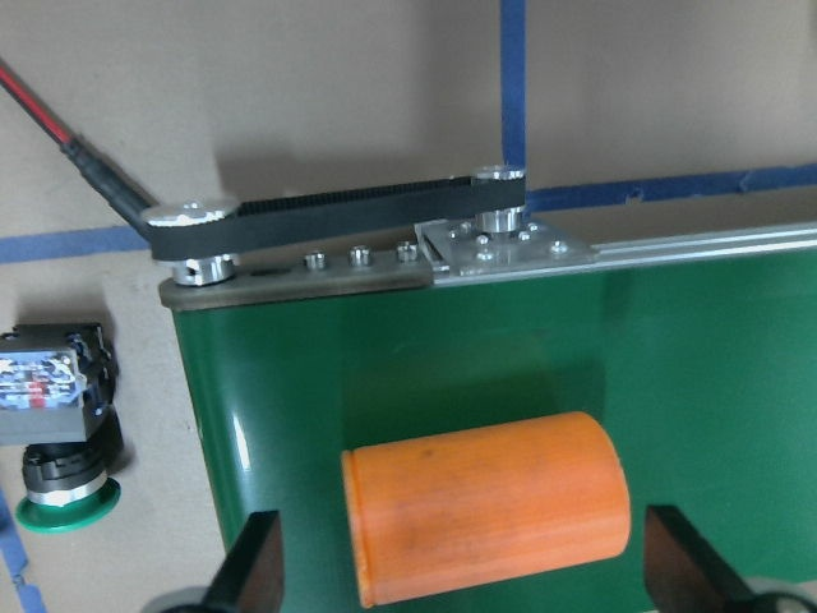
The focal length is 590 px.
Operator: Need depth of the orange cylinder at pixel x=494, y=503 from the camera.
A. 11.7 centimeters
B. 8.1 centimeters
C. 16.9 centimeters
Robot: C
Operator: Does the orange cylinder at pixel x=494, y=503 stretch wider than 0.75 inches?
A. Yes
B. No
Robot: A
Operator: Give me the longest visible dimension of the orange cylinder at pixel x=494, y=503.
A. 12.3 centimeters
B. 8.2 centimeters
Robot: B
